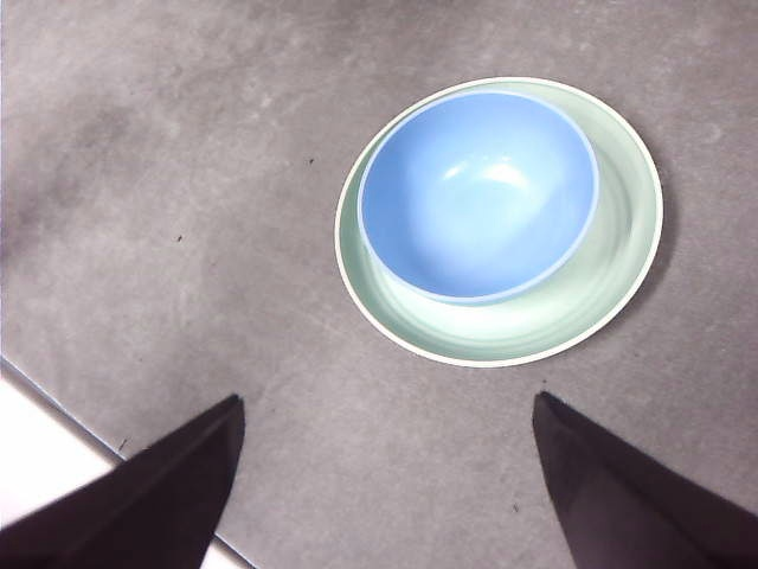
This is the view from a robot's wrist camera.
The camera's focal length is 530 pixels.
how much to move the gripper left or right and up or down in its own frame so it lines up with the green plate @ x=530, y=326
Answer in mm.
Move the gripper 85 mm right and 70 mm down.

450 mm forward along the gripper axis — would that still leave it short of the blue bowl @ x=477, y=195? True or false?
false

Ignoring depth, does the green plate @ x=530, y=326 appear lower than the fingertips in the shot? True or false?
False.

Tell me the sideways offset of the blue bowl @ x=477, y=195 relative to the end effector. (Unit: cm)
6.3 cm right, approximately.

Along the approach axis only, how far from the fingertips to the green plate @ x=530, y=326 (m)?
0.188 m along the approach axis.

